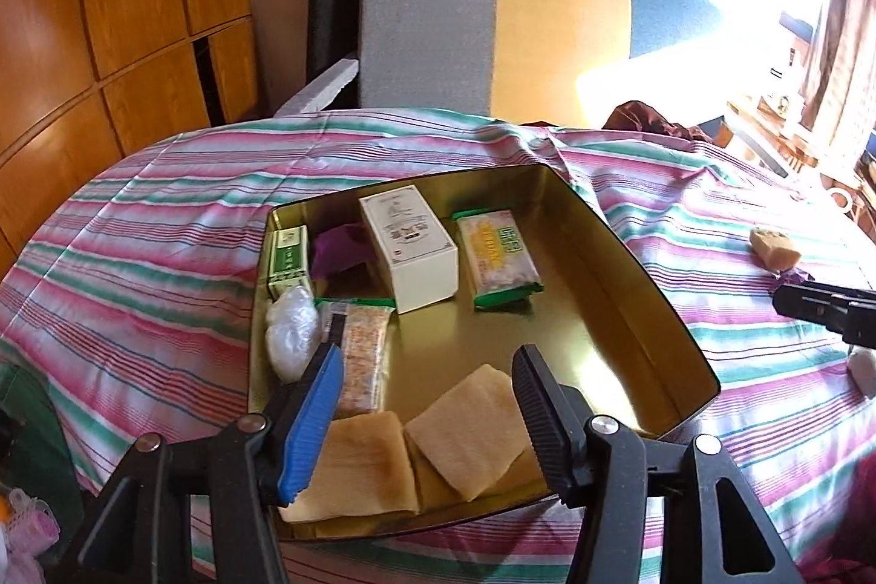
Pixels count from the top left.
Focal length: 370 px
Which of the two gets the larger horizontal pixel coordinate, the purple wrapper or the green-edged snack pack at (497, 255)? The green-edged snack pack
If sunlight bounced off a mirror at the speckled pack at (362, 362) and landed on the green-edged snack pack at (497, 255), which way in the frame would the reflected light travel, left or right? Right
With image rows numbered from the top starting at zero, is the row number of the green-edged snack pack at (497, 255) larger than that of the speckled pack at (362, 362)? No
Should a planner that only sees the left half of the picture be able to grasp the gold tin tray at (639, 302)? No
